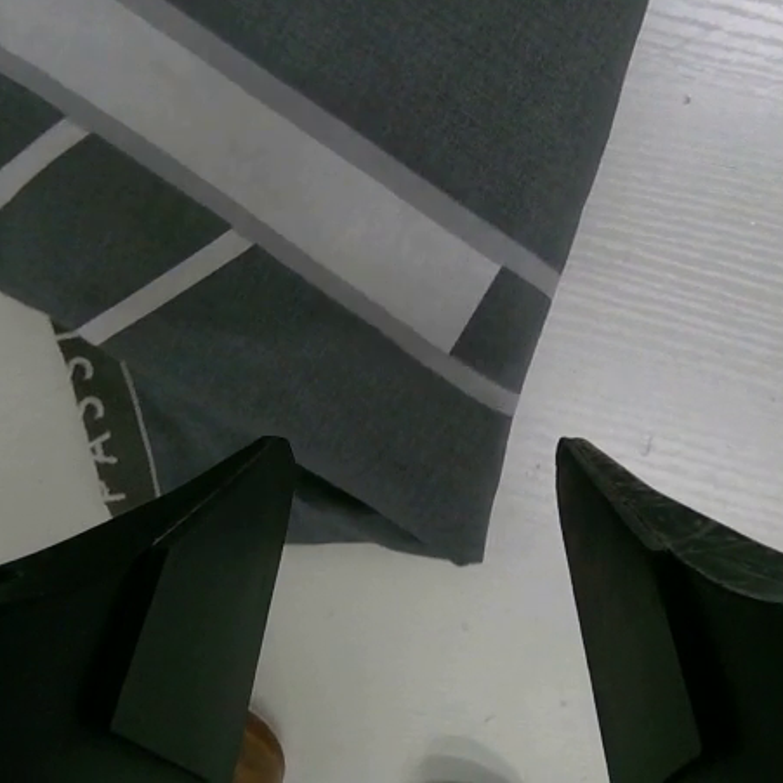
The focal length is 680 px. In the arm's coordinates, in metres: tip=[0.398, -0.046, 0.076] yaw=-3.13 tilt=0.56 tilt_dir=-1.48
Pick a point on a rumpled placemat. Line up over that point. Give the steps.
Rumpled placemat: pixel (407, 105)
Where the gripper would land: (432, 384)
Error right in the image ≈ -0.005 m
Error up in the image ≈ 0.072 m
Image right, in the arm's axes = (cos(yaw), sin(yaw)) = (cos(-3.13), sin(-3.13)) = (-1.000, -0.012)
Image up, in the arm's axes = (-sin(yaw), cos(yaw)) = (0.012, -1.000)
Move = error right × image right + error up × image up = -0.005 × (-1.000, -0.012) + 0.072 × (0.012, -1.000) = (0.006, -0.072) m
Target = tip + move = (0.398, -0.046) + (0.006, -0.072) = (0.404, -0.118) m
Length of the move = √(0.006² + (-0.072)²) = 0.072 m
Already lined up (within 0.02 m)? 0.072 ≥ 0.02, so no
